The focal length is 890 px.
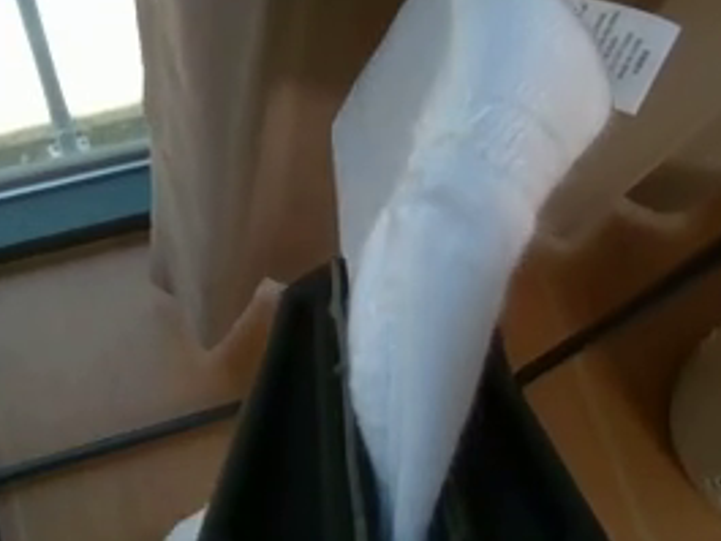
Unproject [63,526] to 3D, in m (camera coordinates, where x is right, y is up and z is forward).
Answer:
(-0.401, -0.346, 1.157)

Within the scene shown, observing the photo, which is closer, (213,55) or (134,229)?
(213,55)

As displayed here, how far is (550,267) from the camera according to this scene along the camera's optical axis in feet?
4.75

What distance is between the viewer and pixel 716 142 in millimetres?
1272

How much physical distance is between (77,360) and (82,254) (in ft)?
0.55

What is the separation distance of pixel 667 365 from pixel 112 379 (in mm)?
853

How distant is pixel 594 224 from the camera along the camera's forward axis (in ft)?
4.68

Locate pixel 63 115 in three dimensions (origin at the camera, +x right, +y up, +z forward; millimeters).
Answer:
(-411, 214, 1219)

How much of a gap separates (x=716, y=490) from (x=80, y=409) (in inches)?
35.72

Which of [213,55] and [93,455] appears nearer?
[213,55]

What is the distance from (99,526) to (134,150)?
1.806 feet

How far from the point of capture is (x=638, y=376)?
55.28 inches

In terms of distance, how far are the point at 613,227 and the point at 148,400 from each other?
0.80m

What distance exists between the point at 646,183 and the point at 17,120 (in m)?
0.92

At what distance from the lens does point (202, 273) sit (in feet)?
3.33

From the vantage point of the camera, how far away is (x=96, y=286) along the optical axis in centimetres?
129.8

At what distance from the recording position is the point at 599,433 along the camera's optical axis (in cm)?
135.4

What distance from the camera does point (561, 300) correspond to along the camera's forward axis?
143.1cm

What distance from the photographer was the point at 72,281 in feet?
4.25

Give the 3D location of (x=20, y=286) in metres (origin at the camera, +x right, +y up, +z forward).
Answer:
(-0.500, -0.024, 1.276)
